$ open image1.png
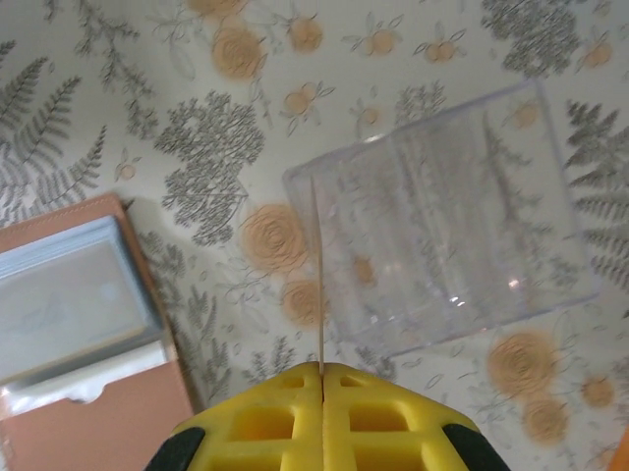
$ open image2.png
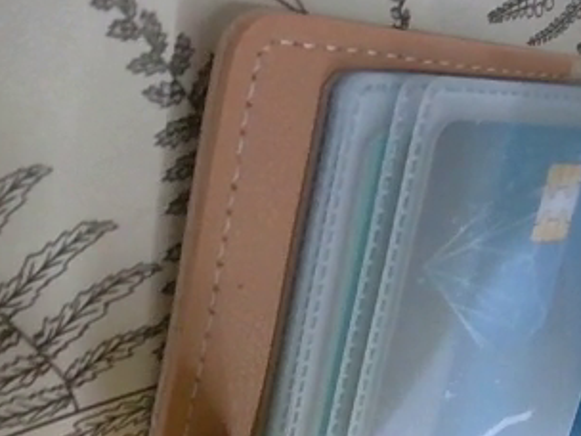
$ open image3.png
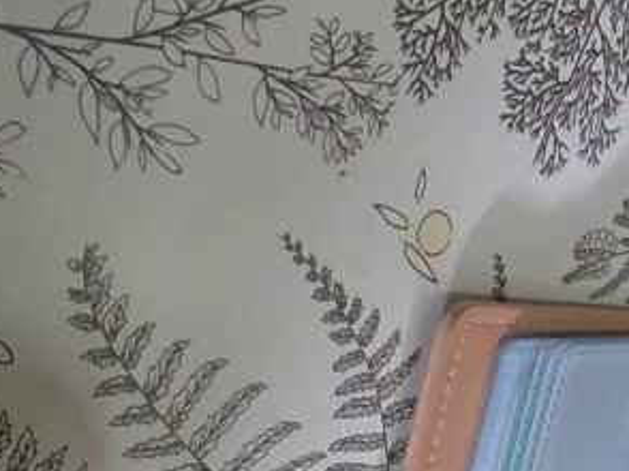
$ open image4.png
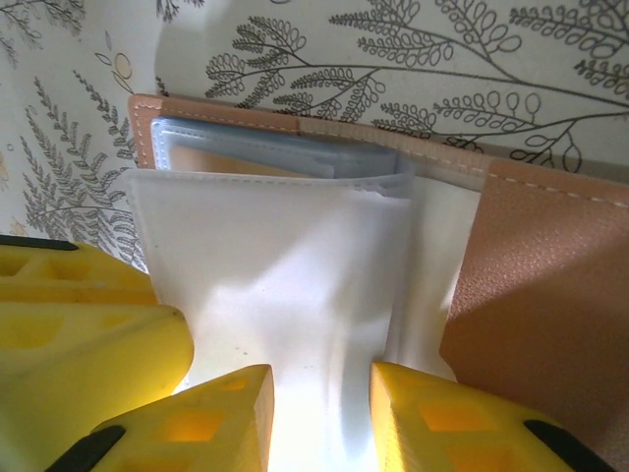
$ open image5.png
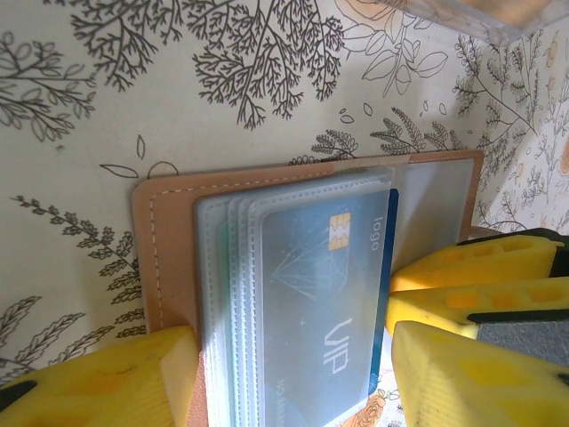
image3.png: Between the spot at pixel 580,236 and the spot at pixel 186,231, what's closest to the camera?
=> The spot at pixel 186,231
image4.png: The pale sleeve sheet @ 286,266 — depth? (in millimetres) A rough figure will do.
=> About 92 millimeters
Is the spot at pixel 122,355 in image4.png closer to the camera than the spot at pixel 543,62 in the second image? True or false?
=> True
